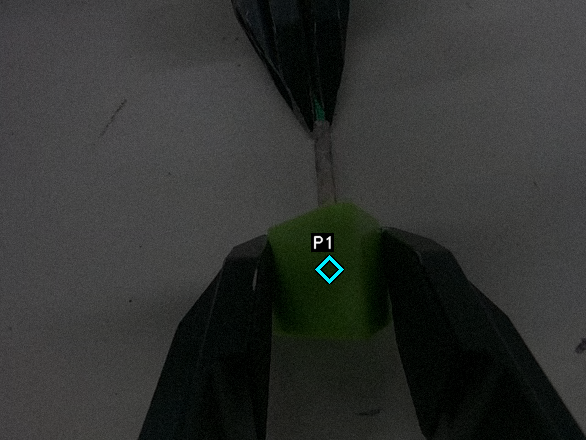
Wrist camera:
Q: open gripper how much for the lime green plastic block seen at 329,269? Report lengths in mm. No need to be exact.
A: The lime green plastic block seen at 329,269: about 27 millimeters.
